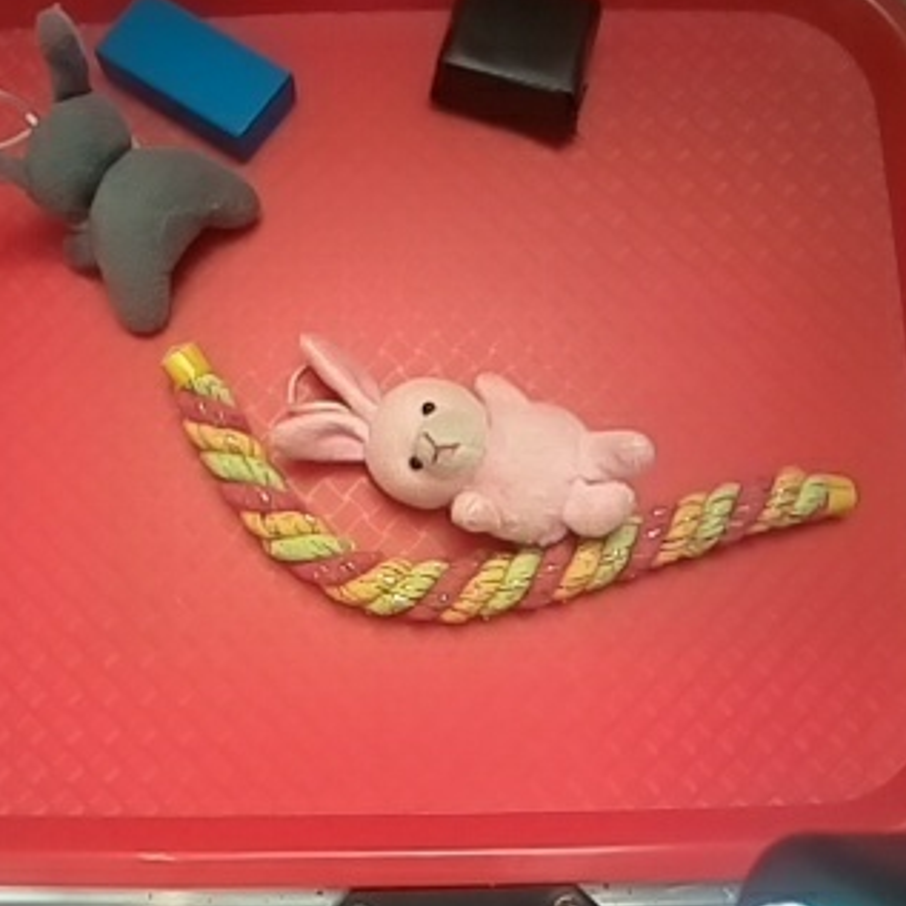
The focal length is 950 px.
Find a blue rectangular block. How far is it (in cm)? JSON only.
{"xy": [198, 64], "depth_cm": 32.0}
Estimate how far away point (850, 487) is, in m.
0.30
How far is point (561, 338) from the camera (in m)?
0.32
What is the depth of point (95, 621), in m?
0.31
